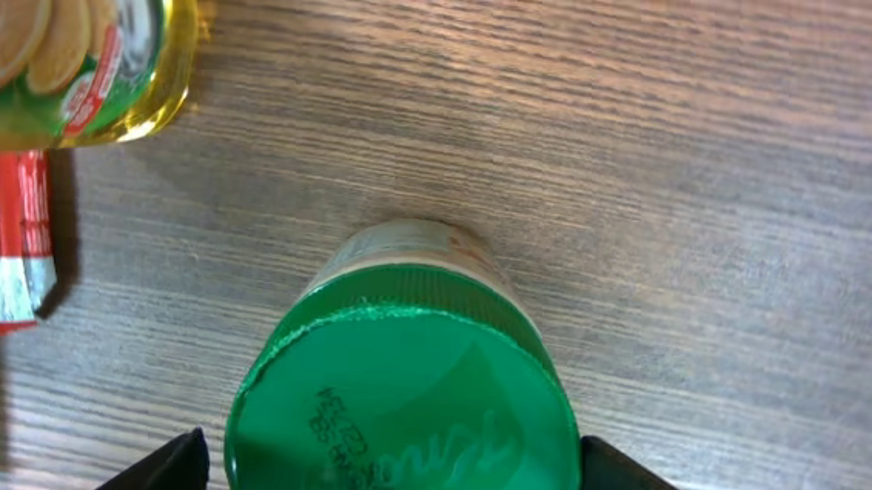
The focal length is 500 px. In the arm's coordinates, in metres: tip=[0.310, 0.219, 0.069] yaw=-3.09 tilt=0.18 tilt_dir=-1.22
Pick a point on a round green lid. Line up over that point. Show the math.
Round green lid: at (410, 416)
Where the gripper would land: (388, 459)
Gap right in the image ≈ 0.004 m
Gap up in the image ≈ 0.015 m
Image right, in the arm's axes = (cos(yaw), sin(yaw)) = (cos(-3.09), sin(-3.09)) = (-0.999, -0.052)
Image up, in the arm's axes = (-sin(yaw), cos(yaw)) = (0.052, -0.999)
Move = gap right * image right + gap up * image up = 0.004 * (-0.999, -0.052) + 0.015 * (0.052, -0.999) = (-0.003, -0.015) m
Goal = tip + move = (0.310, 0.219) + (-0.003, -0.015) = (0.307, 0.204) m
Distance to move = sqrt((-0.003)^2 + (-0.015)^2) = 0.015 m
Already lined up (within 0.02 m)? 0.015 < 0.02, so yes
